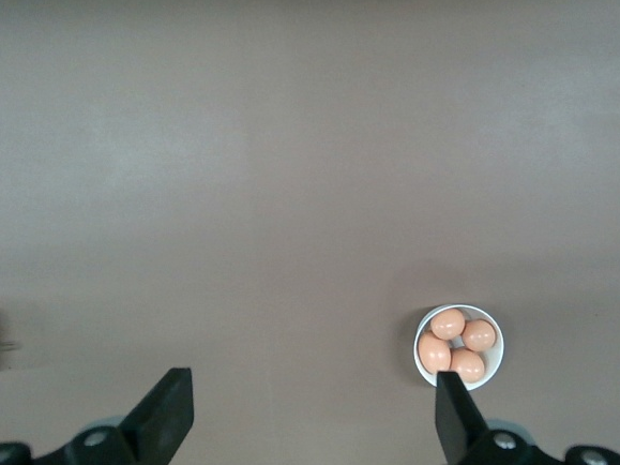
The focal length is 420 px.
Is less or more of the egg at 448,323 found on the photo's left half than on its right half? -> less
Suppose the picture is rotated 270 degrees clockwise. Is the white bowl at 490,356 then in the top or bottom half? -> top
